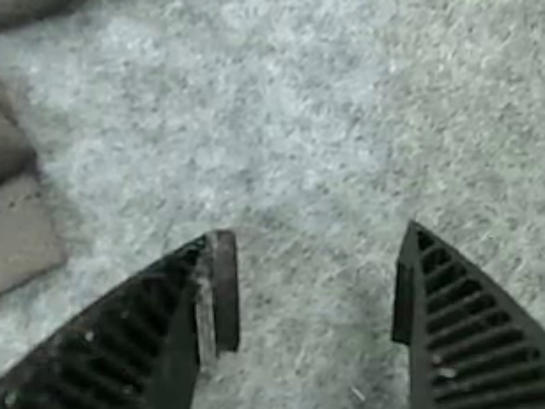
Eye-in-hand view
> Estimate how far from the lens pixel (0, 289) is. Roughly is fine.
13 centimeters
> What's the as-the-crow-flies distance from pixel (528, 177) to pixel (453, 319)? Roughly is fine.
5 centimeters
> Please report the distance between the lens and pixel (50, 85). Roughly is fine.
13 centimeters
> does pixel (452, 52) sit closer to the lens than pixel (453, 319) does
No
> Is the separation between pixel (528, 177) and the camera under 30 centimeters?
Yes
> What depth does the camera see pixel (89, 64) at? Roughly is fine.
13 centimeters
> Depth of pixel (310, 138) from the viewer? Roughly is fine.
14 centimeters
